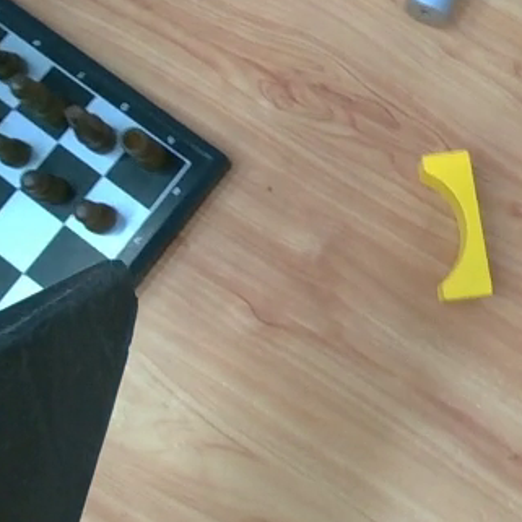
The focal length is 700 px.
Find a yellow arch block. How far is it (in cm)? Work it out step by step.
Location: (467, 221)
Endpoints: (445, 152), (467, 300)
Apparent size = √((467 − 445)² + (300 − 152)²) = 150 px
Physical size ≈ 7.6 cm
Depth = focal length × physical size ÷ apparent size = 700 × 7.6 ÷ 150 = 35.5 cm
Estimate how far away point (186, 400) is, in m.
0.36
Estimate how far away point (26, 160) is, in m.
0.36
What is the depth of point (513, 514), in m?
0.35
